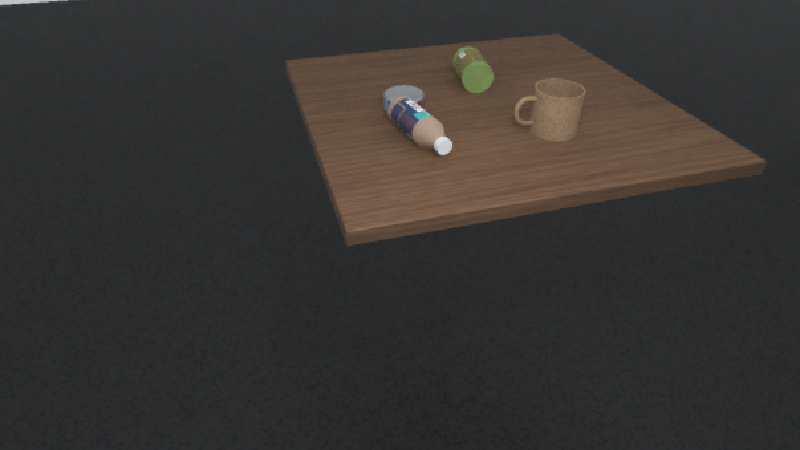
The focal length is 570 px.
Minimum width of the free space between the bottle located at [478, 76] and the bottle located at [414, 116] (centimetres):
16.8
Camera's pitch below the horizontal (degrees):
38
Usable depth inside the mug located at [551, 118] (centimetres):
8.4
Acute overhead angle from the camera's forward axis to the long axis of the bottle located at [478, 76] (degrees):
8
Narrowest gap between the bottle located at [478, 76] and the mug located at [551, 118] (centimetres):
15.1
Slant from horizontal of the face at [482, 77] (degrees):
90
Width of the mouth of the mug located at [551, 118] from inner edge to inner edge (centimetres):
8.4
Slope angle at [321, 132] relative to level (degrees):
0
